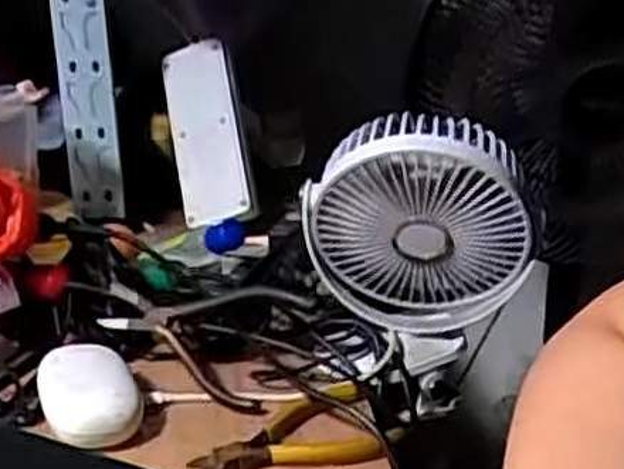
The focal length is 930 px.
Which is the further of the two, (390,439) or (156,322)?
(156,322)

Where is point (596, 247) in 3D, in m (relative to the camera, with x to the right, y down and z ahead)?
(0.335, 0.015, 1.084)

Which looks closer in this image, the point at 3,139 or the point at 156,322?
the point at 156,322

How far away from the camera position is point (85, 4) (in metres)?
0.888

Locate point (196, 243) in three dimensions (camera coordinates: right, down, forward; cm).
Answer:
(-9.2, 0.7, 74.7)

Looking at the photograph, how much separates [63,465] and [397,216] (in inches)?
10.98

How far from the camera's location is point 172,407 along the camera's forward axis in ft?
1.907

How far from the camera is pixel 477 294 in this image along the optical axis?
66.9 cm

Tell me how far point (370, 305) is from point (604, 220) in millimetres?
484

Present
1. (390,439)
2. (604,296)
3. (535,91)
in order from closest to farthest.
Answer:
(604,296)
(390,439)
(535,91)

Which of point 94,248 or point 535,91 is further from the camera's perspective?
point 535,91

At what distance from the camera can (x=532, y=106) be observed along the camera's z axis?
0.954 meters

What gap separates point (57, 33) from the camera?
876 mm

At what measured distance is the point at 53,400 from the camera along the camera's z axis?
21.82 inches

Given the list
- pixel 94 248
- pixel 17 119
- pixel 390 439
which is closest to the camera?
pixel 390 439

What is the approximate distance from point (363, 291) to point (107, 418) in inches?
8.91

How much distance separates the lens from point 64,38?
88.9 centimetres

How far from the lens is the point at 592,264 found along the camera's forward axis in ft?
3.599

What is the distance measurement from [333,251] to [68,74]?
0.373 m

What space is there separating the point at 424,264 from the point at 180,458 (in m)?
0.229

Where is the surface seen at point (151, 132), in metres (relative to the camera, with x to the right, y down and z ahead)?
(-0.195, -0.123, 1.155)

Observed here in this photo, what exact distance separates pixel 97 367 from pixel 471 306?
0.266 meters

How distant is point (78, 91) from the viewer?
2.971 ft
